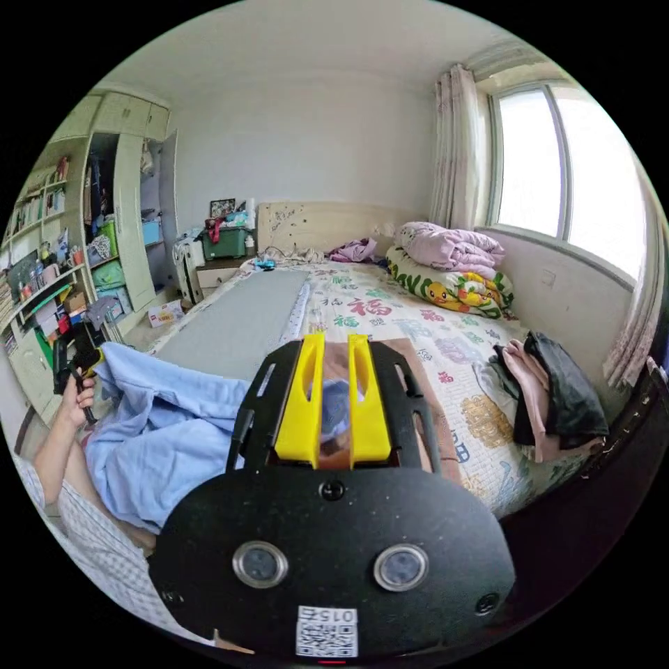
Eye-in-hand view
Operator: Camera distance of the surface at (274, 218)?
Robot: The depth is 2.33 m.
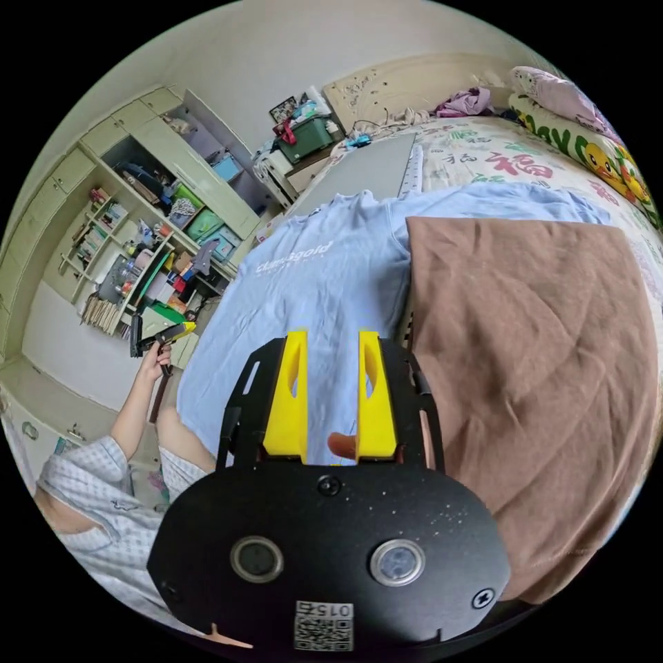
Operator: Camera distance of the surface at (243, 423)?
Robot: The depth is 0.07 m.
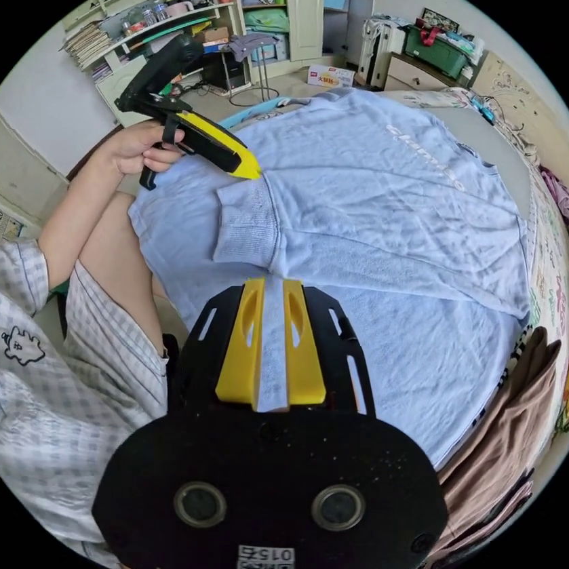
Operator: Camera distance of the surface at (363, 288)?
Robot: The depth is 0.24 m.
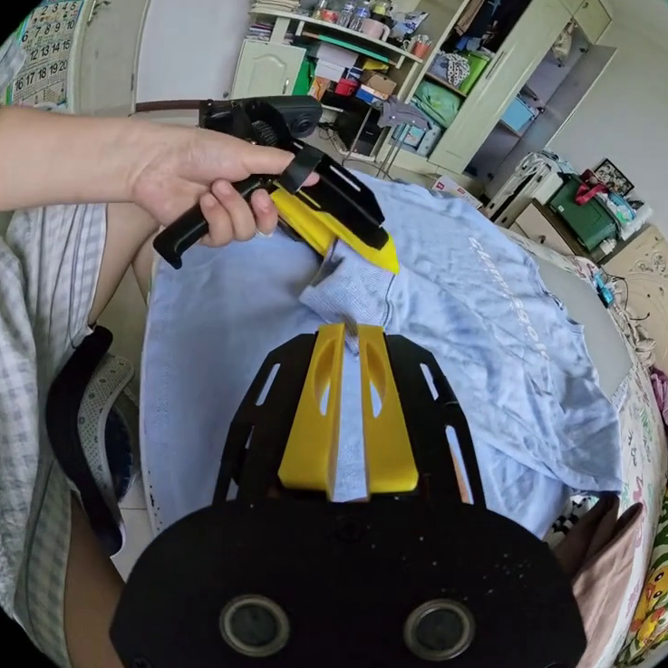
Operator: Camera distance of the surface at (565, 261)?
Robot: The depth is 1.01 m.
